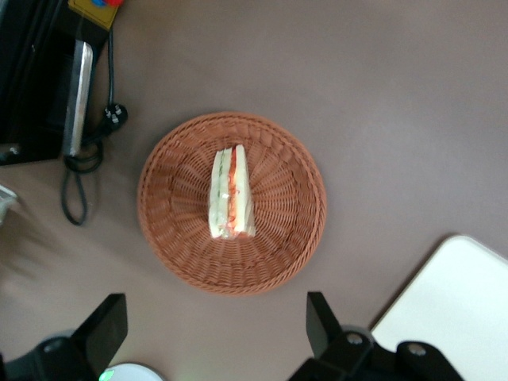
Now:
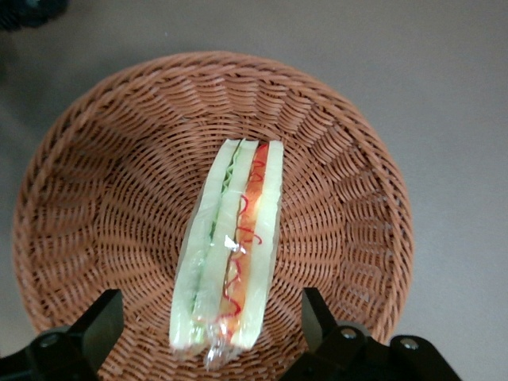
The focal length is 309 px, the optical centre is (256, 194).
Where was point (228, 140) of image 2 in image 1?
[218, 152]
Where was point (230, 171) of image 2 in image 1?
[221, 167]
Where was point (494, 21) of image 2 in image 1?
[334, 40]
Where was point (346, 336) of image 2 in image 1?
on the gripper
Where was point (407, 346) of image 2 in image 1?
on the gripper
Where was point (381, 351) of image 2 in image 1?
on the gripper
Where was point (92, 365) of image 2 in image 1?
on the gripper
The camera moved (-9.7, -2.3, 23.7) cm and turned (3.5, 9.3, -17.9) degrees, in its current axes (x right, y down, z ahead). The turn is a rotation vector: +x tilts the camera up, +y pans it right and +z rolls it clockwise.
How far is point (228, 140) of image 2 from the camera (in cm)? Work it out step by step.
In image 1: (218, 152)
Lens distortion: small
Without the rotation = (218, 152) rotated by (-3.5, -9.3, 17.9) degrees = (179, 152)
Disparity in x = 179 - 228 = -49 px
Pixels from centre = 179 - 256 = -77 px
Depth = (focal length * move right - pixels from centre * move ahead) / disparity = (309 * (-9.7) - (-77) * 23.7) / (-49) = (-2997.3 - (-1824.9)) / (-49) = -1172.4 / (-49) = 23.9 cm
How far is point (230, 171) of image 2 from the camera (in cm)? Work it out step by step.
In image 1: (221, 167)
Lens distortion: small
Without the rotation = (221, 167) rotated by (-3.5, -9.3, 17.9) degrees = (177, 168)
Disparity in x = 177 - 230 = -53 px
Pixels from centre = 177 - 256 = -79 px
Depth = (focal length * move right - pixels from centre * move ahead) / disparity = (309 * (-9.7) - (-79) * 23.7) / (-53) = (-2997.3 - (-1872.3)) / (-53) = -1125 / (-53) = 21.2 cm
